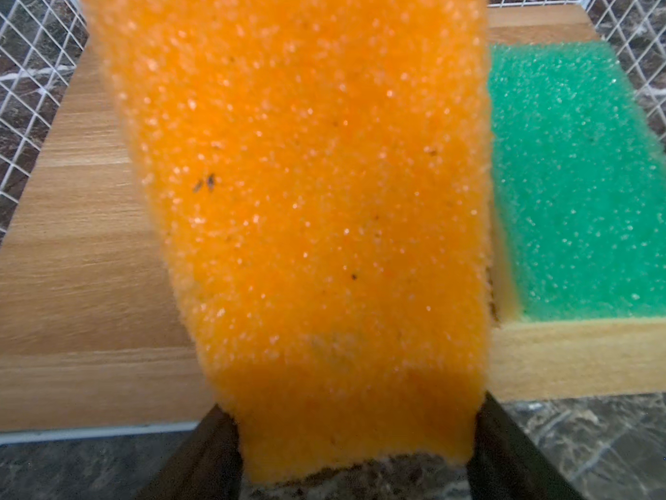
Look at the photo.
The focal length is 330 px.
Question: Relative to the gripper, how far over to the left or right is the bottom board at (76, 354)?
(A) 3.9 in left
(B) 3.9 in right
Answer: (A) 3.9 in left

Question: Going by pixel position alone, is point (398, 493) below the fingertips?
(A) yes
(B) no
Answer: (A) yes

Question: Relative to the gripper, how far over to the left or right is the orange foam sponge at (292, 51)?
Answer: 0.4 in left

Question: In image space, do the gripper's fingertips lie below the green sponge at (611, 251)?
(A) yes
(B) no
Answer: (A) yes

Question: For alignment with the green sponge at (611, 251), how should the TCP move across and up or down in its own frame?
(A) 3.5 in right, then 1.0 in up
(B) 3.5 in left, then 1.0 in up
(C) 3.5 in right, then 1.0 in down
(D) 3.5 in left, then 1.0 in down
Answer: (A) 3.5 in right, then 1.0 in up

